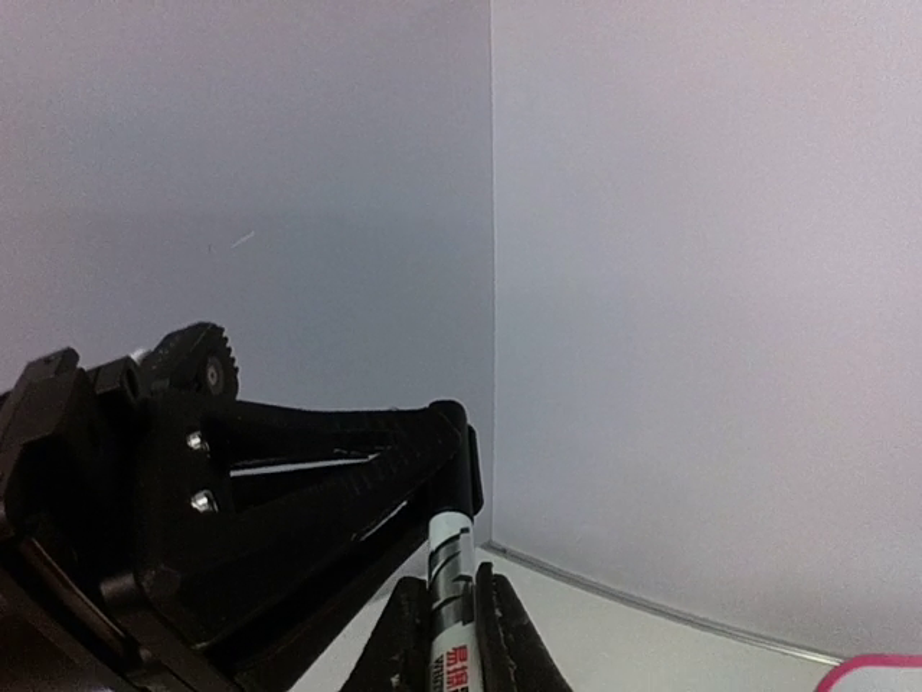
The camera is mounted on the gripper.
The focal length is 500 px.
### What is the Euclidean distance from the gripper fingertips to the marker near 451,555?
0.9 centimetres.

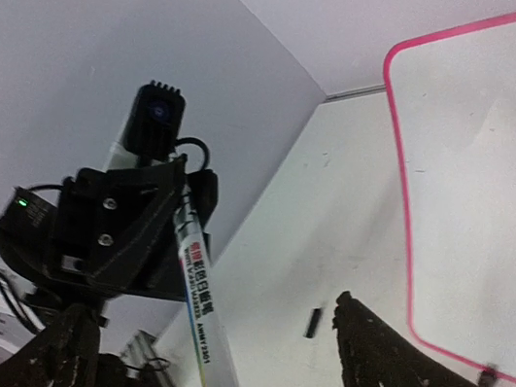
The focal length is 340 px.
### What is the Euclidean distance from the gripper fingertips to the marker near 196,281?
2.3 centimetres.

